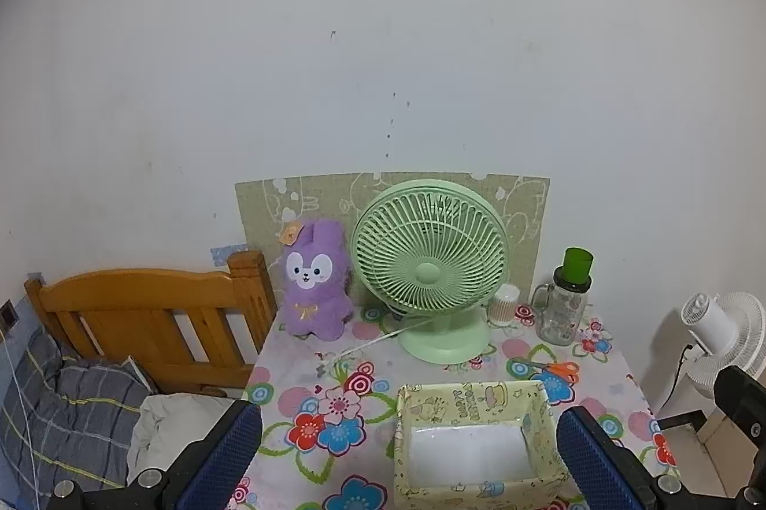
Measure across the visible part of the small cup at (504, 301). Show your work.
Actual size: about 8.8 cm
Edges: (495, 324), (511, 284)
Size in the image = sqrt((511 - 495)^2 + (324 - 284)^2) = 43 px
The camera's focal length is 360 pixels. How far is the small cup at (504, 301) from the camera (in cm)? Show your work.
Distance = focal length * actual size / size in the image = 360 * 8.8 / 43 = 73.7 cm
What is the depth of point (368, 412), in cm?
54.7
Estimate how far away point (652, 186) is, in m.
0.611
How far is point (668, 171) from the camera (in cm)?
58.6
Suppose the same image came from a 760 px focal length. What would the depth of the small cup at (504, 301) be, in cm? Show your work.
Distance = focal length * actual size / size in the image = 760 * 8.8 / 43 = 155.5 cm
